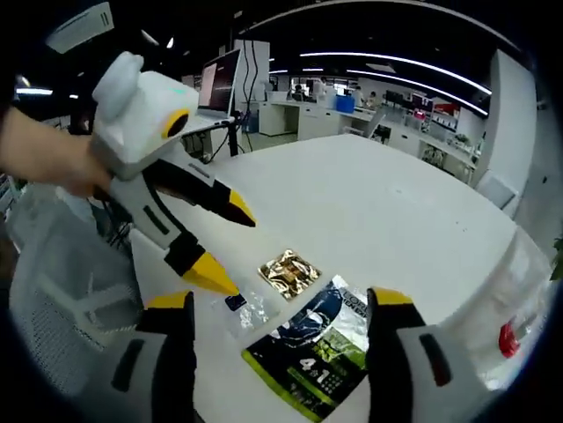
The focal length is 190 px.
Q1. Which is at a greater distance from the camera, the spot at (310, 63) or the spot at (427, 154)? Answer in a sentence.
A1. The spot at (310, 63) sits farther back.

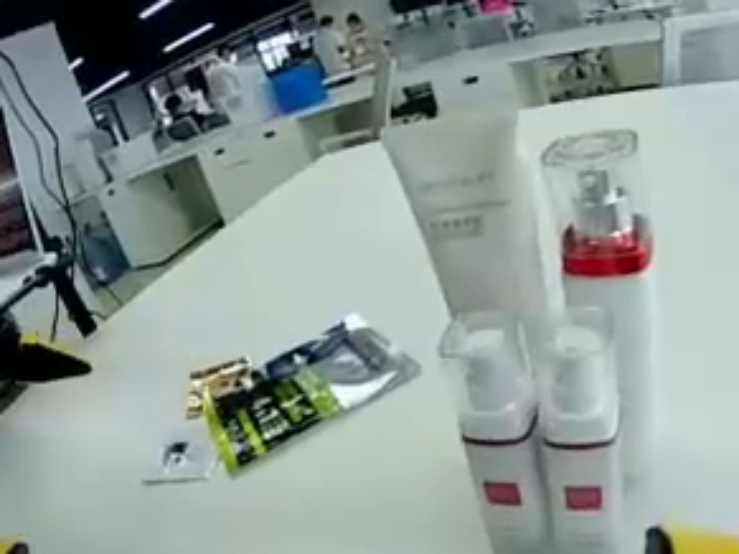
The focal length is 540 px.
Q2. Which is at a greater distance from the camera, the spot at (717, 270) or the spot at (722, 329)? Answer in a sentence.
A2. The spot at (717, 270) sits farther back.

